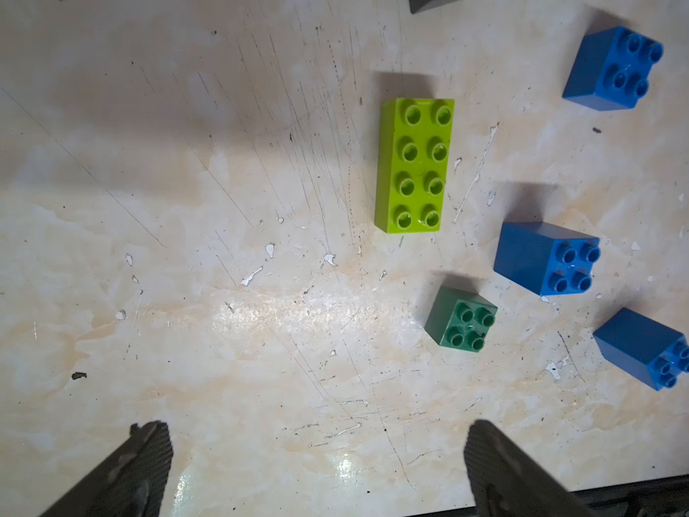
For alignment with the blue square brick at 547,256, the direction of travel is right.
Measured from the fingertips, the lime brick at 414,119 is 13.9 centimeters away.
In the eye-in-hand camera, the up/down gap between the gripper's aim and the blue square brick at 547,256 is 0.8 centimeters up.
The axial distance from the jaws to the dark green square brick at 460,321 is 10.0 centimeters.
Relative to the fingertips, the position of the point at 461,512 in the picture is lower.
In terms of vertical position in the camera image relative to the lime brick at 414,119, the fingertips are further down.
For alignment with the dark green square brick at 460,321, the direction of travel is right.
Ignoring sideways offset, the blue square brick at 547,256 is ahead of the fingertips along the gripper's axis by 9.9 centimeters.
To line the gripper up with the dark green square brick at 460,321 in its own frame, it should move 9.0 centimeters right and 3.4 centimeters down.
